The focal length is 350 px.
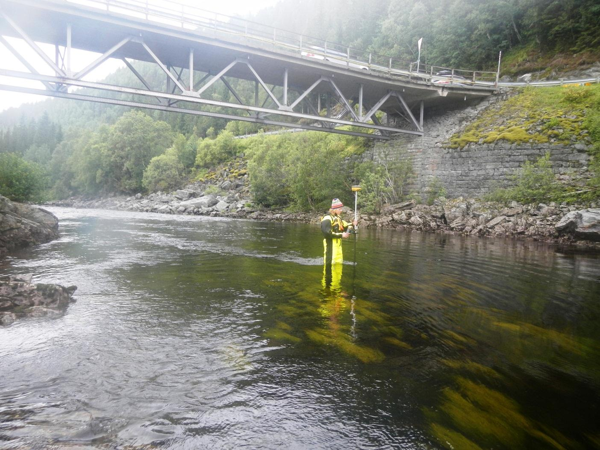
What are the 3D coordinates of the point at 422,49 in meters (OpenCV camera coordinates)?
(20.22, -29.01, 58.16)

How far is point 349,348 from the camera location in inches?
221

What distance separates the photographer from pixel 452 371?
492cm

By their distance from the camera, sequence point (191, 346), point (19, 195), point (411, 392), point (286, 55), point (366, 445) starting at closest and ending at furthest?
point (366, 445), point (411, 392), point (191, 346), point (286, 55), point (19, 195)

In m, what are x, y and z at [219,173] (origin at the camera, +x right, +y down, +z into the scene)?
(-15.84, -10.17, 69.25)

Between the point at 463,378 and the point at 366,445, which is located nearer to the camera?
the point at 366,445

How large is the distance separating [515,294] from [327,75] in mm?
21488

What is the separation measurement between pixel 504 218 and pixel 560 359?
887 inches

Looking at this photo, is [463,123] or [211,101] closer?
[211,101]

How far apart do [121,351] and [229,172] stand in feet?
211

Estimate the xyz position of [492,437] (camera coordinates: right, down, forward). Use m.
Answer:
(1.91, 2.11, 3.50)

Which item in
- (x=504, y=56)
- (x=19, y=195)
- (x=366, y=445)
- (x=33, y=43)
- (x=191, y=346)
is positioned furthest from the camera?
(x=504, y=56)

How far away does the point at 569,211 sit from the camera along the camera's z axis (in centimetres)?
2292

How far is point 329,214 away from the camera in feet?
36.8

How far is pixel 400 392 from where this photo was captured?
431 centimetres

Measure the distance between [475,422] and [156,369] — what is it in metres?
3.95

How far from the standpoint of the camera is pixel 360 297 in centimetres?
855

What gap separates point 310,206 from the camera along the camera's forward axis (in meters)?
41.3

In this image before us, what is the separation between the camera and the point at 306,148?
40625 millimetres

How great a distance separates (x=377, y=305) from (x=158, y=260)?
28.2 ft

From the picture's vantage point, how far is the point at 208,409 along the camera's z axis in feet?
12.8

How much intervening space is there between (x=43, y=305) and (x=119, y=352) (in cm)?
317

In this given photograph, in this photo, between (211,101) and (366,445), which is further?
(211,101)
